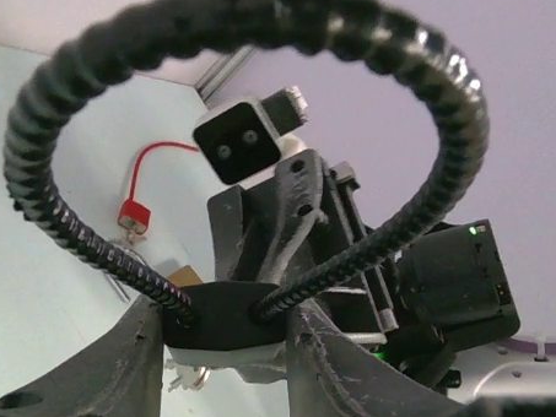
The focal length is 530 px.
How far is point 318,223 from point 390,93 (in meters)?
0.628

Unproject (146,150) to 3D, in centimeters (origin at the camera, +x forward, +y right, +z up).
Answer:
(71.1, -17.9, 7.9)

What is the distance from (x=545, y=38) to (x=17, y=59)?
668 millimetres

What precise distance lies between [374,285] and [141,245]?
398mm

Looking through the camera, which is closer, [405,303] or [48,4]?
[405,303]

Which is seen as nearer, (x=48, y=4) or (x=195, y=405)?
(x=195, y=405)

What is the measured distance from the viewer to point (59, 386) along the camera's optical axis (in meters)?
0.077

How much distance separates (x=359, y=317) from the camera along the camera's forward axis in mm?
232

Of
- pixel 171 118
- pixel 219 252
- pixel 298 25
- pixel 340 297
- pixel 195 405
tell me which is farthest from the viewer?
pixel 171 118

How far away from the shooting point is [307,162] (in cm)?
25.7

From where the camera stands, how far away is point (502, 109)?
2.435 feet

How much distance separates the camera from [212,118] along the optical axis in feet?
0.965

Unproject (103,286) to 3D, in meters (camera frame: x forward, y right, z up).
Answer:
(0.517, -0.176, -0.079)

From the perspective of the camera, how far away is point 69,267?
0.499 meters

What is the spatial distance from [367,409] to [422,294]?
0.248 metres

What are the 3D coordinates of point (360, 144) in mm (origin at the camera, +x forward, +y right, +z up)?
(847, 127, 100)

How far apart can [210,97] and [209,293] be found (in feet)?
2.877

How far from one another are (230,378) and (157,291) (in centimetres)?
48.8

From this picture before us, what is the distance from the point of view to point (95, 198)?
0.585 m

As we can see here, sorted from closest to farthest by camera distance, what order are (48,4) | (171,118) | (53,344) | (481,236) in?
(481,236) < (53,344) < (48,4) < (171,118)

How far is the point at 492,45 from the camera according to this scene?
74.7 cm

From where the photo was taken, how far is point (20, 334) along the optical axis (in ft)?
1.377

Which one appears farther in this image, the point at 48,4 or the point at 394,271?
the point at 48,4
